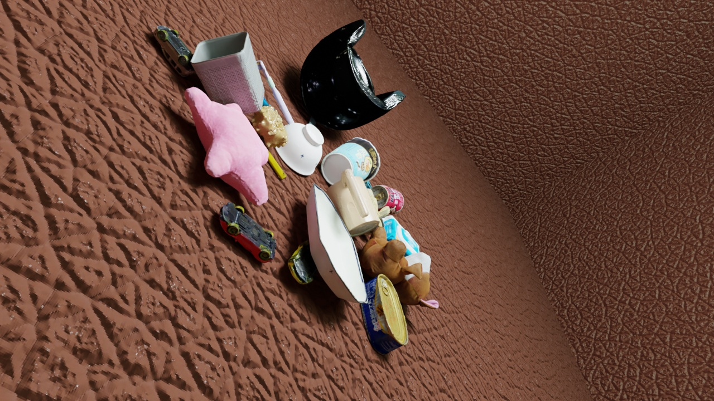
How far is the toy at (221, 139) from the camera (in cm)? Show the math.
Endpoints: (187, 89), (265, 202)
Real size ≈ 21.7 cm
Size in the image = √((265 - 187)² + (202 - 89)²) = 137 px
Focal length ≈ 510 px
Depth = focal length × real size / size in the image = 510 × 21.7 / 137 = 80.8 cm
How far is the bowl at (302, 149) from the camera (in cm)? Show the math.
Endpoints: (300, 123), (300, 175)
Real size ≈ 10.6 cm
Size in the image = 175 - 123 = 52 px
Depth = focal length × real size / size in the image = 510 × 10.6 / 52 = 104.0 cm
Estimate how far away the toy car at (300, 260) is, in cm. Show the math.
Endpoints: (298, 246), (310, 283)
Real size ≈ 6.2 cm
Size in the image = √((310 - 298)² + (283 - 246)²) = 39 px
Depth = focal length × real size / size in the image = 510 × 6.2 / 39 = 81.1 cm
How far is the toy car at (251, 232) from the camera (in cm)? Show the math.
Endpoints: (220, 208), (274, 255)
Real size ≈ 10.3 cm
Size in the image = √((274 - 220)² + (255 - 208)²) = 72 px
Depth = focal length × real size / size in the image = 510 × 10.3 / 72 = 73.0 cm
